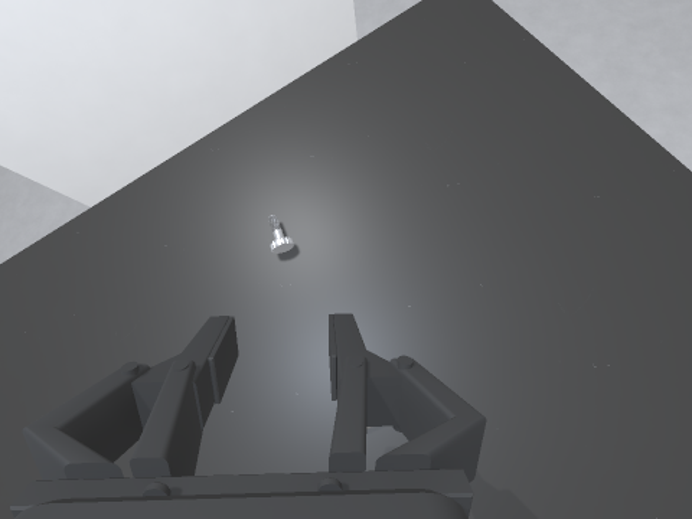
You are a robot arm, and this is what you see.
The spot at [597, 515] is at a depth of 23.8 cm.
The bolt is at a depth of 32.1 cm.
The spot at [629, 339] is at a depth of 26.3 cm.
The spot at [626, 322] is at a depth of 26.7 cm.
